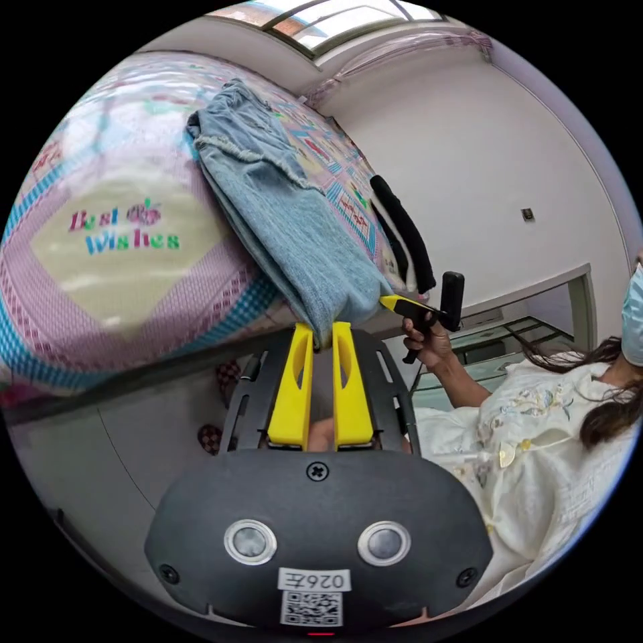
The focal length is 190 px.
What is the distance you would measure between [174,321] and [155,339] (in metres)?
0.026

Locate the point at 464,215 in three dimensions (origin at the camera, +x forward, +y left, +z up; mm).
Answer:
(962, -977, 786)

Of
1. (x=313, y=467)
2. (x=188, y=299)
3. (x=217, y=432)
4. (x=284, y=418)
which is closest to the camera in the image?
(x=313, y=467)

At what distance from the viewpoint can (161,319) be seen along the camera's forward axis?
0.427ft

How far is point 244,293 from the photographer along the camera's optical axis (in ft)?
0.659

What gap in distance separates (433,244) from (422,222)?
187mm

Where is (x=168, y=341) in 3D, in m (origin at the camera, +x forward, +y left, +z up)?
(0.147, 0.152, -0.014)

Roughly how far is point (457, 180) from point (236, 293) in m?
1.635

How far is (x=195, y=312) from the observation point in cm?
15.7

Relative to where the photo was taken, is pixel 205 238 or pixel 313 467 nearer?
pixel 313 467

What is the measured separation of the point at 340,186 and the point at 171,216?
0.645 m

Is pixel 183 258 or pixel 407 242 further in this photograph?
pixel 407 242

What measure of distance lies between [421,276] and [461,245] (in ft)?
2.076

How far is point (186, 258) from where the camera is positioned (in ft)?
0.507

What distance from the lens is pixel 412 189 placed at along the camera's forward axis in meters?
1.117

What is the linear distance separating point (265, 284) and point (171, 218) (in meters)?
0.139

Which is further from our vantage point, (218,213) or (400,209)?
(400,209)

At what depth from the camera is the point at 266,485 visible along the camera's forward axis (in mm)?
42

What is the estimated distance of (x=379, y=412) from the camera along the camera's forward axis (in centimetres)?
7.1

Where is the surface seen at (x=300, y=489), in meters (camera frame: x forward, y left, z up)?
(0.042, 0.007, -0.046)

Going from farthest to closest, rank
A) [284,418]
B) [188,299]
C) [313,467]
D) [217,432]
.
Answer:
1. [217,432]
2. [188,299]
3. [284,418]
4. [313,467]

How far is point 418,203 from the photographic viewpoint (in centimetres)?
112.3

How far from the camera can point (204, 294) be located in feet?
0.539
